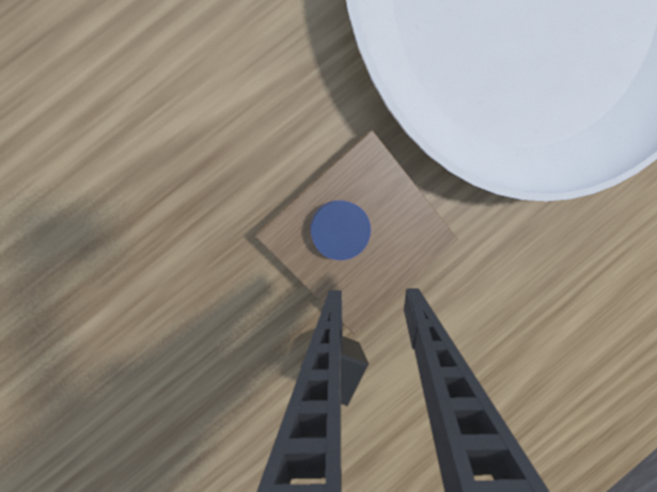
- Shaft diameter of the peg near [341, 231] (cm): 2.9
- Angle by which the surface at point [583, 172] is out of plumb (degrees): 48
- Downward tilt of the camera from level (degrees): 76
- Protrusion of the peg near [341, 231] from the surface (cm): 0.8
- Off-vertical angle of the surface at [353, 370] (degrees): 90
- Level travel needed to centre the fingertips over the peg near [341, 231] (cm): 2.2
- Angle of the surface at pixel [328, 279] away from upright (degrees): 90
